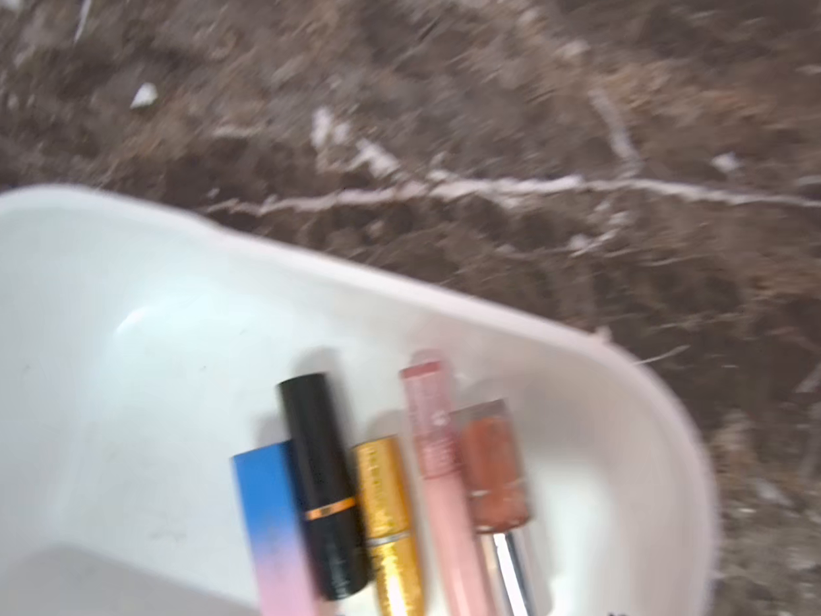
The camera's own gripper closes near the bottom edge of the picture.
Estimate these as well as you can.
- Camera view: the gold lipstick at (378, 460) left or right of the gripper?
- Left.
- Forward distance along the approach axis, fingertips to the gold lipstick? (Unit: cm) Round it.
- About 7 centimetres.
